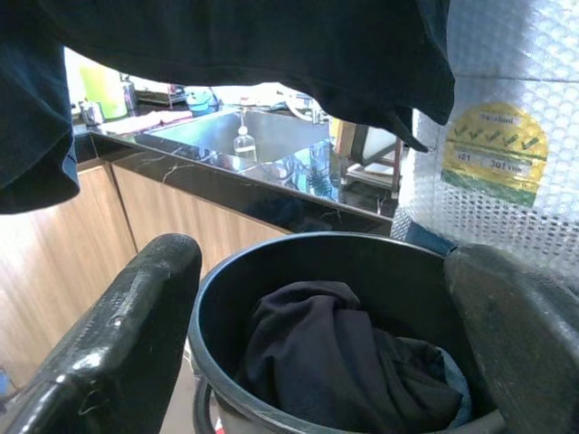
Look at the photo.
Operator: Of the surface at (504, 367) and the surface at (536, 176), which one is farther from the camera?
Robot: The surface at (536, 176)
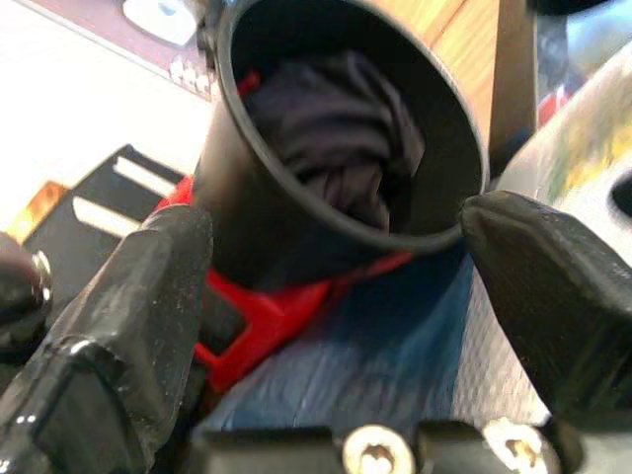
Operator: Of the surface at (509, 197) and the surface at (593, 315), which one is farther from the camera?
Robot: The surface at (509, 197)
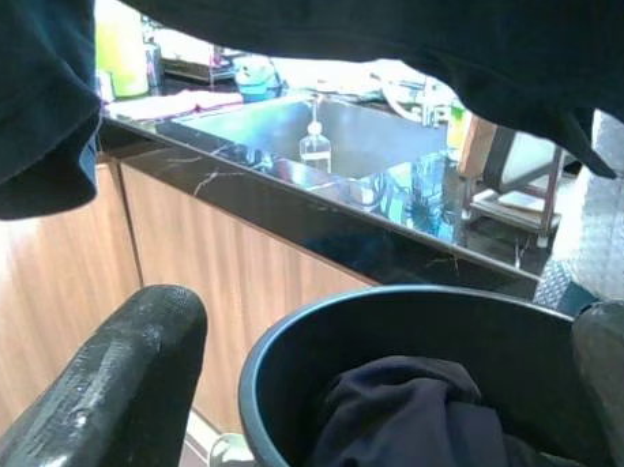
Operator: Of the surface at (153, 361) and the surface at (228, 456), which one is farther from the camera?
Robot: The surface at (228, 456)
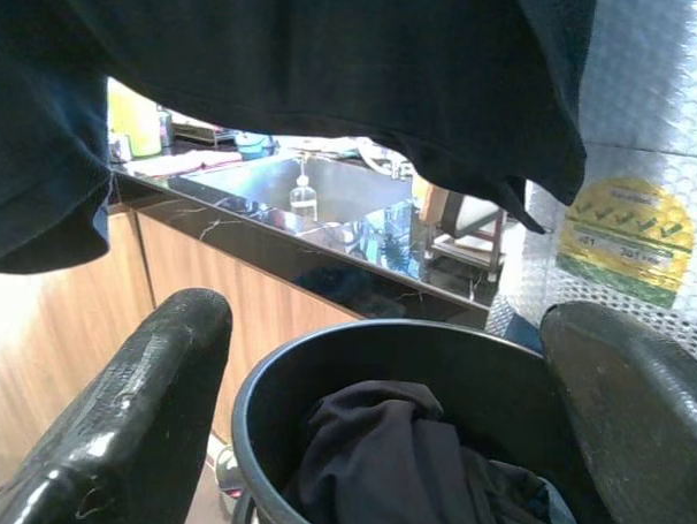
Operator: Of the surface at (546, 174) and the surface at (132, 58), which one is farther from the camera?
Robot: The surface at (132, 58)
